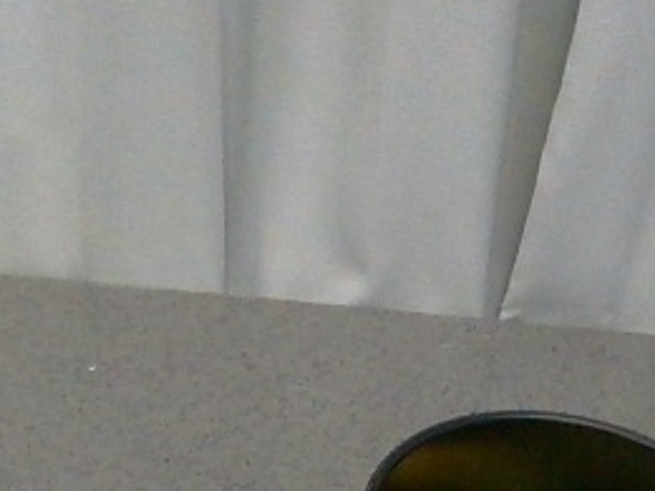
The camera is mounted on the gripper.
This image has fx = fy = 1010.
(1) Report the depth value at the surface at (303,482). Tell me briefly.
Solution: Estimated at 54.0 cm.
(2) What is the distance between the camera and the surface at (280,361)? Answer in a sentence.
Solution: It's 65.1 cm away.
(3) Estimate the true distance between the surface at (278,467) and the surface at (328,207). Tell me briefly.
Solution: Close to 21.2 cm.
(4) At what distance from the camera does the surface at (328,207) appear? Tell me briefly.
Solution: Estimated at 70.1 cm.
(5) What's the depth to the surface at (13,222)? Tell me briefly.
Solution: Roughly 71.5 cm.
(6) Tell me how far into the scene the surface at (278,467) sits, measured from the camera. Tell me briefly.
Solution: About 55.2 cm from the camera.
